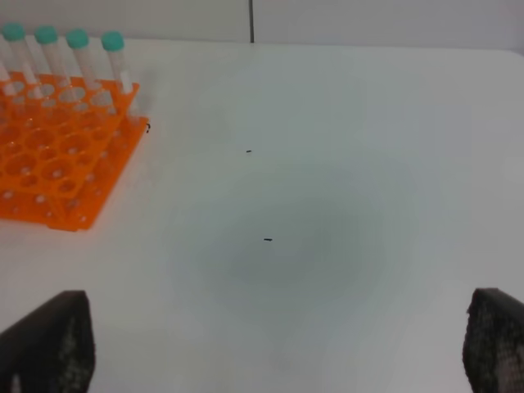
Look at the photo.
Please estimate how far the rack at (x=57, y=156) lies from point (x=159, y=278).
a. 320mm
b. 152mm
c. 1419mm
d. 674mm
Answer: b.
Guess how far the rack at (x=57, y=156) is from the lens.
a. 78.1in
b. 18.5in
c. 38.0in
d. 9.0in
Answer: b.
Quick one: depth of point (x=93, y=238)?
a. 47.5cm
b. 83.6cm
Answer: a.
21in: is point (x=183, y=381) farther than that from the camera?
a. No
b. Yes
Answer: a.
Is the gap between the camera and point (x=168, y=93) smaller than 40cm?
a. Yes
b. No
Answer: b.
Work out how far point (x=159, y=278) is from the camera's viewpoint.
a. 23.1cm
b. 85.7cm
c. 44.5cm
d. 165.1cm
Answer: c.
